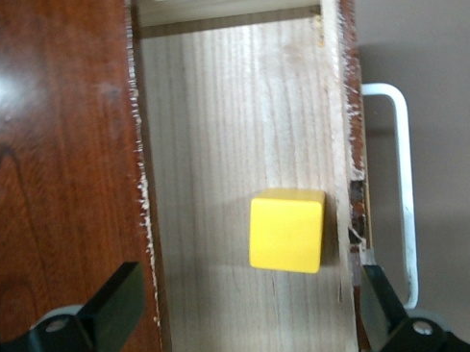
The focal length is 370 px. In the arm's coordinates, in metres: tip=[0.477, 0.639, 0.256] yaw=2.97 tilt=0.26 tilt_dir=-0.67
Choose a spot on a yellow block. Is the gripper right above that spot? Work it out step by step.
Yellow block: pixel (286, 229)
Going straight down, the gripper lands at: (293, 226)
Gap right in the image ≈ -0.005 m
Gap up in the image ≈ -0.002 m
Image right, in the arm's axes = (cos(yaw), sin(yaw)) = (cos(2.97), sin(2.97)) = (-0.985, 0.171)
Image up, in the arm's axes = (-sin(yaw), cos(yaw)) = (-0.171, -0.985)
Move = gap right * image right + gap up * image up = -0.005 * (-0.985, 0.171) + (-0.002) * (-0.171, -0.985) = (0.005, 0.001) m
New position = tip + move = (0.477, 0.639) + (0.005, 0.001) = (0.482, 0.640) m
Length of the move = sqrt(0.005^2 + 0.001^2) = 0.005 m
Lined up (within 0.02 m)? 0.005 < 0.02, so yes
